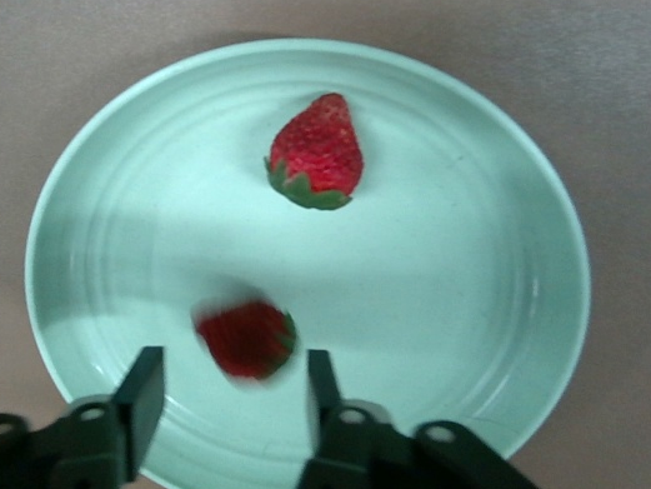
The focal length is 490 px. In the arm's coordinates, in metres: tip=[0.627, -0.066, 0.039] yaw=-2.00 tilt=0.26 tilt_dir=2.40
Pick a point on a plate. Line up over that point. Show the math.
Plate: at (461, 279)
Going straight down, the gripper lands at: (243, 349)
Error right in the image ≈ 0.083 m
Error up in the image ≈ 0.025 m
Image right, in the arm's axes = (cos(yaw), sin(yaw)) = (cos(-2.00), sin(-2.00)) = (-0.416, -0.909)
Image up, in the arm's axes = (-sin(yaw), cos(yaw)) = (0.909, -0.416)
Move = error right · image right + error up · image up = 0.083 · (-0.416, -0.909) + 0.025 · (0.909, -0.416) = (-0.012, -0.086) m
New position = tip + move = (0.627, -0.066) + (-0.012, -0.086) = (0.615, -0.152) m
Length of the move = √((-0.012)² + (-0.086)²) = 0.087 m
Lined up already (within 0.02 m)? 0.087 ≥ 0.02, so no
